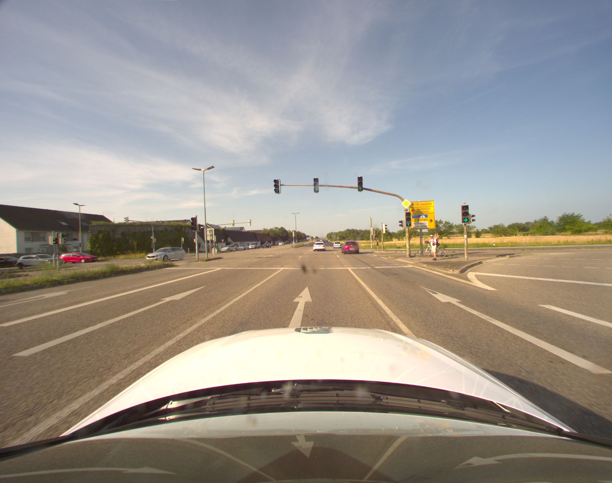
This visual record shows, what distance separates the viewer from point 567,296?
6098mm

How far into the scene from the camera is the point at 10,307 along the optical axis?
219 inches

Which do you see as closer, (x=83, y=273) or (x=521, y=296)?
(x=521, y=296)

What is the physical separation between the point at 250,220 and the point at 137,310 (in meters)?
39.1

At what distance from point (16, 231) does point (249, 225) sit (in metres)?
37.3

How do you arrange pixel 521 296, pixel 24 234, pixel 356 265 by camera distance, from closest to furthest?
pixel 521 296, pixel 356 265, pixel 24 234

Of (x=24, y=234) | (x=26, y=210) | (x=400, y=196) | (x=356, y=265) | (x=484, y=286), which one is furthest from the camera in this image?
(x=26, y=210)

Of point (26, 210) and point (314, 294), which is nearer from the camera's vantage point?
point (314, 294)

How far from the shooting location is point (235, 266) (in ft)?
48.4

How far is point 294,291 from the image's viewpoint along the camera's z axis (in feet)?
23.7

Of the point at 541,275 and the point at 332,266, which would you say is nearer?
the point at 541,275

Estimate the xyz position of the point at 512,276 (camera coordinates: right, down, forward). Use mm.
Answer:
(8320, 1460, 9423)

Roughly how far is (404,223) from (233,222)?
33711 millimetres

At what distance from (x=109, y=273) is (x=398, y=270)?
14.0m

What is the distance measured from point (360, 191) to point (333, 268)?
756 cm

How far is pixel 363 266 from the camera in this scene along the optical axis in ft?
45.9

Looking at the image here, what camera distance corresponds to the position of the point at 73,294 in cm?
702

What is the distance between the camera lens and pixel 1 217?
123 feet

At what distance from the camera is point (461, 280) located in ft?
28.1

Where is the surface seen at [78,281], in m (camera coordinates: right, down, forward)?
(-9.44, 1.68, 9.31)

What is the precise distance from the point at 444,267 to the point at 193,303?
10607 millimetres

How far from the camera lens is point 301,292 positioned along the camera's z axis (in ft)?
23.4

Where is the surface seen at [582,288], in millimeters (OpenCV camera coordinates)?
(8443, 1469, 7106)
